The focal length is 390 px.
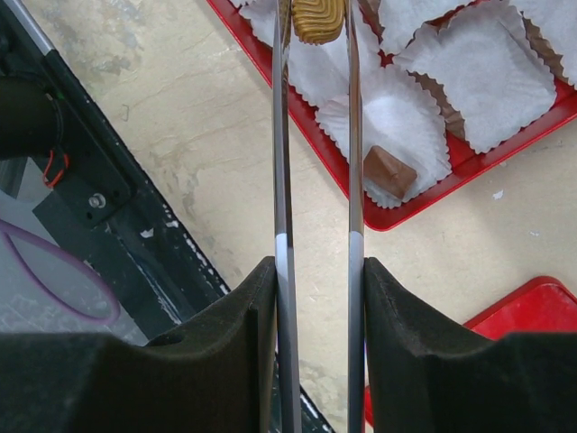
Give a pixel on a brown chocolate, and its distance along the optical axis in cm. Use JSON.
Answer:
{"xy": [389, 171], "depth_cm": 25.7}

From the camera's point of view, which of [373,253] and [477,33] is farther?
[373,253]

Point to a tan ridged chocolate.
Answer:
(318, 19)

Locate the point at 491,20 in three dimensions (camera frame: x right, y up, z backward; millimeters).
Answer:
(115, 111, -212)

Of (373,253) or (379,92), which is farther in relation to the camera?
(373,253)

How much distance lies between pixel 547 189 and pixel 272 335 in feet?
0.74

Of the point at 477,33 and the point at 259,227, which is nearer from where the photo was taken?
the point at 477,33

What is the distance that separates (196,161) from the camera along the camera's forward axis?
325 mm

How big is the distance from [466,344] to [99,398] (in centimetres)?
5.8

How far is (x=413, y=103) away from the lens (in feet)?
0.78

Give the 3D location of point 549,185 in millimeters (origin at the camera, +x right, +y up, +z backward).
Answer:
(171, 21, -240)

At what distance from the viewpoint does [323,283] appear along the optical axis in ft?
1.05

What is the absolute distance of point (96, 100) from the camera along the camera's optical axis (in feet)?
1.11

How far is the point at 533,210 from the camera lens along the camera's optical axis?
0.25 meters

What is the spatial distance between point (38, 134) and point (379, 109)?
0.26m

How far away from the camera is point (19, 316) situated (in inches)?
17.70

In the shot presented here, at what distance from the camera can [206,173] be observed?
0.33 metres

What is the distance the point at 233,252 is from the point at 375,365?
0.26 m

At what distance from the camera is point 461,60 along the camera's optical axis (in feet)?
0.73
